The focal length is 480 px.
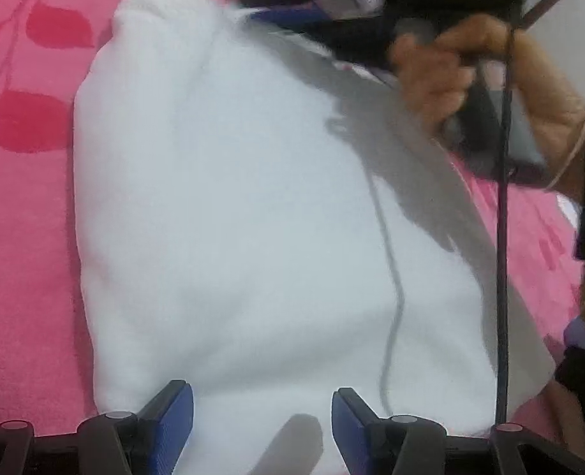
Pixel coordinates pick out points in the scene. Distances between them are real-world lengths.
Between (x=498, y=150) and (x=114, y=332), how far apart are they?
190 millimetres

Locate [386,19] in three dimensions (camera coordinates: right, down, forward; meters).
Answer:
(0.058, -0.135, 0.269)

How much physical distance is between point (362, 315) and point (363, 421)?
0.304ft

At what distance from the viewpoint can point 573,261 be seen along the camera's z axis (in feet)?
1.882

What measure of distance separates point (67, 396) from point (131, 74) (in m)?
0.142

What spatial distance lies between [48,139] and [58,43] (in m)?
0.079

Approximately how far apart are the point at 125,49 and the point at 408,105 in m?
0.154

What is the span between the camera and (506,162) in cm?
21.8

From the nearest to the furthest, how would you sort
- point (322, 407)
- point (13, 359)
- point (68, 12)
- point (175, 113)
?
point (13, 359), point (322, 407), point (175, 113), point (68, 12)

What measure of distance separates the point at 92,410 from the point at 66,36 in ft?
0.699

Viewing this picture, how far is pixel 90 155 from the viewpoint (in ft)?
0.593

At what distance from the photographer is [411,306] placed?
220mm

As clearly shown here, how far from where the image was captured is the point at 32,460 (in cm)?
7.6

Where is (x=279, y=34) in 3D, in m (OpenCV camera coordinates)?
(-0.007, -0.139, 0.305)

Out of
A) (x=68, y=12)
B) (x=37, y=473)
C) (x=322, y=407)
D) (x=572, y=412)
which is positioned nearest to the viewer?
(x=37, y=473)

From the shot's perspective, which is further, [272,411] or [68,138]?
[68,138]

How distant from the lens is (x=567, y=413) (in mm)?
314

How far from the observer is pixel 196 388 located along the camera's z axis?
0.149 metres

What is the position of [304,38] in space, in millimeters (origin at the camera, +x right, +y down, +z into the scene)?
(10, -137, 309)

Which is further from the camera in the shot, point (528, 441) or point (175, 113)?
point (175, 113)

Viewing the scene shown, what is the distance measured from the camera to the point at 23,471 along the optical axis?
68 millimetres

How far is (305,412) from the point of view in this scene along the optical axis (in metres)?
0.168

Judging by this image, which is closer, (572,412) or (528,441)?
(528,441)
